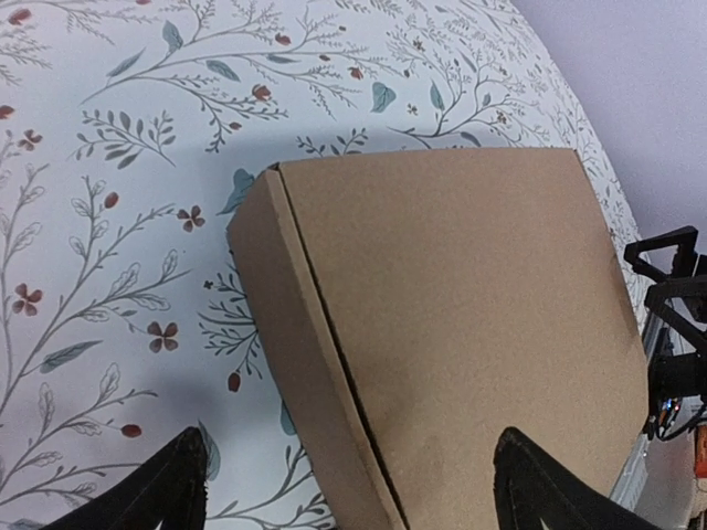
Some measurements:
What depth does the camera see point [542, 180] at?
The depth of point [542, 180] is 0.208 m.
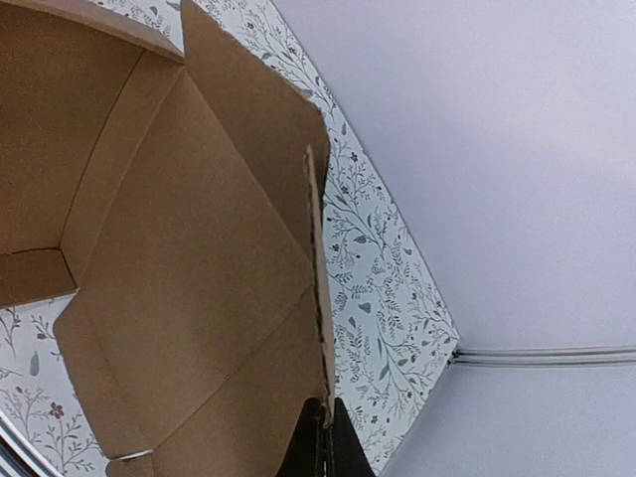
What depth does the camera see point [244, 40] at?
The depth of point [244, 40] is 0.509 m.
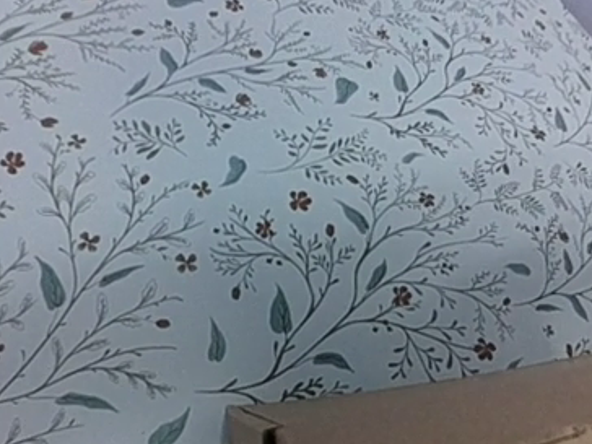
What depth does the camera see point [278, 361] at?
The depth of point [278, 361] is 0.325 m.
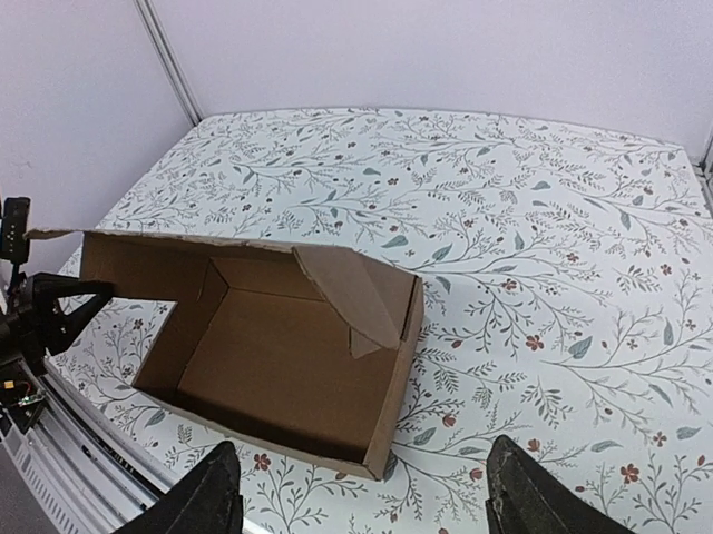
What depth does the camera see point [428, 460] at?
The depth of point [428, 460] is 0.297 m.
